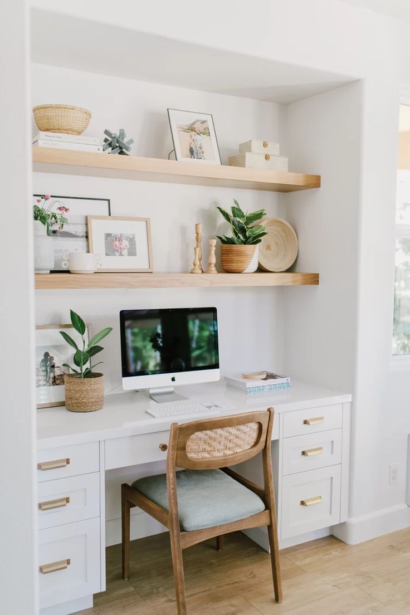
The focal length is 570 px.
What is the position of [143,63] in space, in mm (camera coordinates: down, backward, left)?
(-1062, -2461, 268)

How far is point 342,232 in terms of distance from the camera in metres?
2.82

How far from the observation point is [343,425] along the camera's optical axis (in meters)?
2.78

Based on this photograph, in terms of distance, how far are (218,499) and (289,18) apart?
2.06 m

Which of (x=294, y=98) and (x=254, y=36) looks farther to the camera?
(x=294, y=98)

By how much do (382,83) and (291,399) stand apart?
5.21 ft

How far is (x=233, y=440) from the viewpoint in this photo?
7.00 ft

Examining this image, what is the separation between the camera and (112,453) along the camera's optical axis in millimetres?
2176

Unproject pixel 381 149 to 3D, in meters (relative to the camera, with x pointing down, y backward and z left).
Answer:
(-0.77, -2.77, -0.86)

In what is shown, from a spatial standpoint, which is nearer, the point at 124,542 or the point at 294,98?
the point at 124,542

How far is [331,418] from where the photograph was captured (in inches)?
107

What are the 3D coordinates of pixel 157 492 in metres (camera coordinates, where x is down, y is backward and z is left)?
(0.75, -2.28, 0.19)

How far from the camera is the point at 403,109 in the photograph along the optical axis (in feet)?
9.59

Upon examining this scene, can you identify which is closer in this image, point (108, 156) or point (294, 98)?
point (108, 156)

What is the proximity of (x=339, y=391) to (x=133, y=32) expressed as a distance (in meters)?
1.88

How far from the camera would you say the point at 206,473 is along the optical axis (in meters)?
2.46

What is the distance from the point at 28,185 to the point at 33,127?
862mm

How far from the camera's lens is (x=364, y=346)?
279cm

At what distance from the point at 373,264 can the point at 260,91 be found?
3.41 ft

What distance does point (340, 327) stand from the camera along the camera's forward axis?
2854 millimetres

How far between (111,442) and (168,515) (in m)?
0.34
